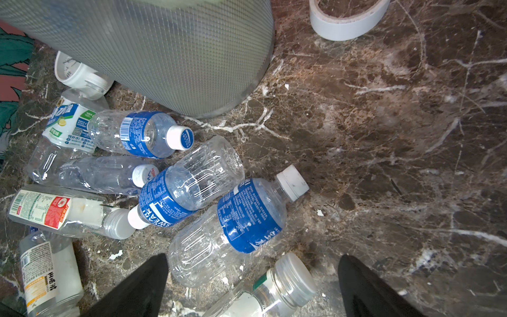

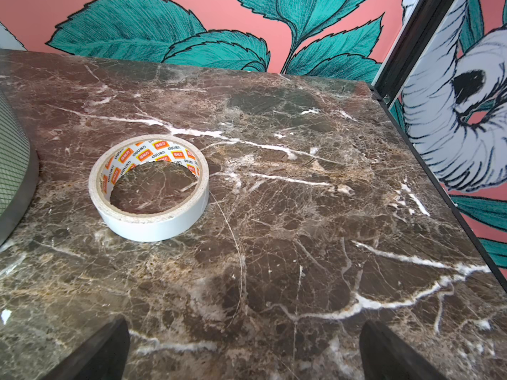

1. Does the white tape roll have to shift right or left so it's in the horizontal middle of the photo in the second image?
right
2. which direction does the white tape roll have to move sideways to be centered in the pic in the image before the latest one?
left
